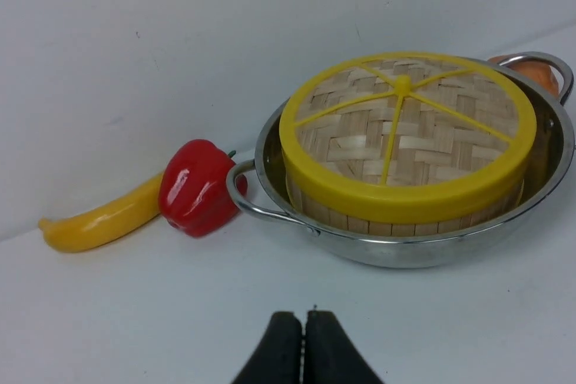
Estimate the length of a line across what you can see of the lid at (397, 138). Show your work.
True size ≈ 20.8 cm
Edges: (280, 138), (533, 138)
Size in pixels = 533 − 280 = 253 px
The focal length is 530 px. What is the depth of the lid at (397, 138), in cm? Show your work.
Distance from the camera = focal length × true size / size in pixels = 530 × 20.8 / 253 = 43.6 cm
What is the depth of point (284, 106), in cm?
54.5
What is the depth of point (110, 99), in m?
0.53
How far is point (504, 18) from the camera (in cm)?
64.6
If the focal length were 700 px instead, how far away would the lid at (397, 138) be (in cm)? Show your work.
Distance from the camera = focal length × true size / size in pixels = 700 × 20.8 / 253 = 57.5 cm
